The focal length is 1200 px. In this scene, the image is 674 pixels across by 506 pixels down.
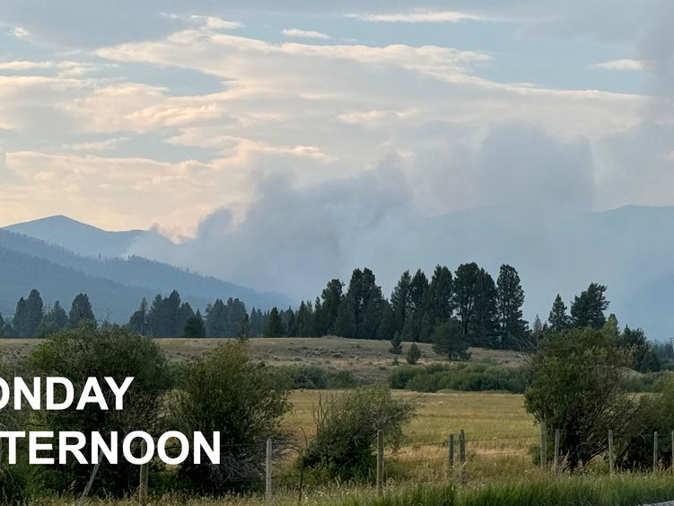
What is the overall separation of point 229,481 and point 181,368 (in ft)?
10.5

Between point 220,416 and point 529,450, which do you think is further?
point 529,450

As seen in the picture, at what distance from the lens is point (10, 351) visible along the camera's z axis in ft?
99.5

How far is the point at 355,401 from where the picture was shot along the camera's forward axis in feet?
105

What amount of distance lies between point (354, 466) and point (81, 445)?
751cm

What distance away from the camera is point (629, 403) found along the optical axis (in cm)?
3568

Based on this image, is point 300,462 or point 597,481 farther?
point 300,462

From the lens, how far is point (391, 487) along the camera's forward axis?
957 inches

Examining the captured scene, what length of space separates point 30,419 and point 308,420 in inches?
984

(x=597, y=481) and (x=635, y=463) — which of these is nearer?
(x=597, y=481)

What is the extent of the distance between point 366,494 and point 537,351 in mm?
15944

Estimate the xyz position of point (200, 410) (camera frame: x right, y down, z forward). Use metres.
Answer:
(-3.31, 3.81, 29.15)

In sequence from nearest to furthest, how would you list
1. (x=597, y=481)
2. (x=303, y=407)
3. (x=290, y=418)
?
(x=597, y=481)
(x=290, y=418)
(x=303, y=407)

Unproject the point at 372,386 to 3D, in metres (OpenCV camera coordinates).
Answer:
(0.97, 3.69, 33.37)

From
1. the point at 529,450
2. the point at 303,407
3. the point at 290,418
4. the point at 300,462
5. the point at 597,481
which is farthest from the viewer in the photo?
the point at 303,407

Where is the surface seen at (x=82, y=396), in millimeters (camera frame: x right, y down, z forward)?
(-5863, 3304, 27692)

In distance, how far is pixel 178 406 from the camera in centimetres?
2924

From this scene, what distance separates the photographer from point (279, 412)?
97.0ft

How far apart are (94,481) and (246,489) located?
140 inches

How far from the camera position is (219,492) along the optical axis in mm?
28150

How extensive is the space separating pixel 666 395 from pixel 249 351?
45.4 ft

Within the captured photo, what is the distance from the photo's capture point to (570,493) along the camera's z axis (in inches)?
927

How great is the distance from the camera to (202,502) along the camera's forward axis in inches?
961
